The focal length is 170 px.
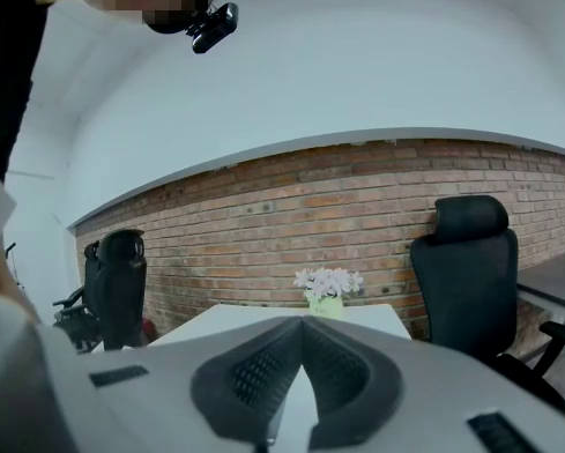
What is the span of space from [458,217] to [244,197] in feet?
3.01

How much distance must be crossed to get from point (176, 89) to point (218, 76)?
0.33m

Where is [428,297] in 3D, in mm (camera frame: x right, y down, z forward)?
(521, 259, 479)

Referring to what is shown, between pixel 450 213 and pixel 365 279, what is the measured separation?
42.9cm

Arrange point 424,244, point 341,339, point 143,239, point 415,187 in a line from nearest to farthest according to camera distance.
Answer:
point 341,339 → point 424,244 → point 415,187 → point 143,239

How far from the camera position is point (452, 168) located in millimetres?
561

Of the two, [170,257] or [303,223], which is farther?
[170,257]

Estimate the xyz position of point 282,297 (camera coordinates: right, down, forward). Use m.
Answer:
(-0.003, 0.332, 0.781)

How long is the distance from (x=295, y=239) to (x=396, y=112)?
2.207 feet

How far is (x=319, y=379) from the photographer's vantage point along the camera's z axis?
0.261 feet

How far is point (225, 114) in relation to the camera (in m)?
0.72

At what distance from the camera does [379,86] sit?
53.3 cm

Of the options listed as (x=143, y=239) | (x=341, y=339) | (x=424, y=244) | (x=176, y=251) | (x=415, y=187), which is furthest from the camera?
(x=143, y=239)

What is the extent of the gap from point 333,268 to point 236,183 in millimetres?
618

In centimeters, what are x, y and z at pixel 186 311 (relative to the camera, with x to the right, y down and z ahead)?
(-60.1, 51.8, 95.7)

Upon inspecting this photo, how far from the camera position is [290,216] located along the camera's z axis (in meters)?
0.78

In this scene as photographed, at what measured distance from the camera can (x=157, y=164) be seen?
0.84 meters

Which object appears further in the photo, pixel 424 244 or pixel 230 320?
pixel 230 320

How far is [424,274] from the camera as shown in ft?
1.66

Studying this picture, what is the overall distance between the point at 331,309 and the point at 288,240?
34.2 centimetres

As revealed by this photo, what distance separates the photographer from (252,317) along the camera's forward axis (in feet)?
2.23

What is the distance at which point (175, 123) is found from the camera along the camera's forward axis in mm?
818

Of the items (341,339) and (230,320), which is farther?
(230,320)
